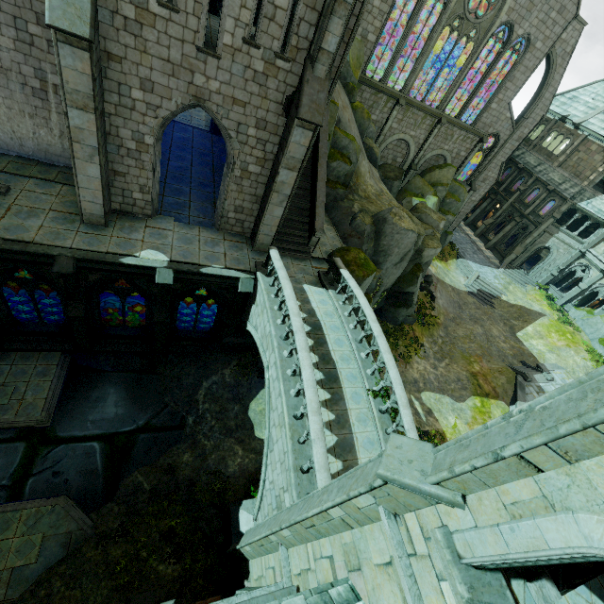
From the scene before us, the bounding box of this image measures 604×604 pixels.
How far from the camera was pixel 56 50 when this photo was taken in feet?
25.7

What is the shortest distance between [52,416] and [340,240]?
15892mm

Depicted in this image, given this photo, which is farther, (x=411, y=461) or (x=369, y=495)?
(x=369, y=495)

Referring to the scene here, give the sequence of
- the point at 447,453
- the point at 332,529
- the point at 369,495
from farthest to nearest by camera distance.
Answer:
the point at 332,529
the point at 369,495
the point at 447,453

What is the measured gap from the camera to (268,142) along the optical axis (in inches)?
459

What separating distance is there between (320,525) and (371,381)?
543 centimetres

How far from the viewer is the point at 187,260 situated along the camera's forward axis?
40.1 feet

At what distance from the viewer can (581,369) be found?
90.0ft

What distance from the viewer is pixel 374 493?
4379 mm

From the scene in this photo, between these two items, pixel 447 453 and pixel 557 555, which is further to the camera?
pixel 447 453

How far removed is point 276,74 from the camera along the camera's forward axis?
1005cm

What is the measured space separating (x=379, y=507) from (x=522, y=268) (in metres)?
42.8

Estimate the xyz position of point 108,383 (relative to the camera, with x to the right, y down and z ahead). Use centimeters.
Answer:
(-914, 385, 1423)

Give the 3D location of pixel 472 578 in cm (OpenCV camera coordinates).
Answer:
(188, 305, 334)

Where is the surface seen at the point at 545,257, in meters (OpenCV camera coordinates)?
(28.68, -5.27, 35.50)

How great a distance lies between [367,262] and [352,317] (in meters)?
4.36

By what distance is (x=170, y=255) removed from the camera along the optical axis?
12.1m

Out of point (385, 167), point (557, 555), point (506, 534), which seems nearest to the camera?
point (557, 555)

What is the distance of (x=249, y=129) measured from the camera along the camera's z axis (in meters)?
11.2

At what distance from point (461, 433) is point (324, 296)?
13.8 metres

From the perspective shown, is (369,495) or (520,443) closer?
(520,443)

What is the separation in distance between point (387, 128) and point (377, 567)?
3061 cm

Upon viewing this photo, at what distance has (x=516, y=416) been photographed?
309 centimetres
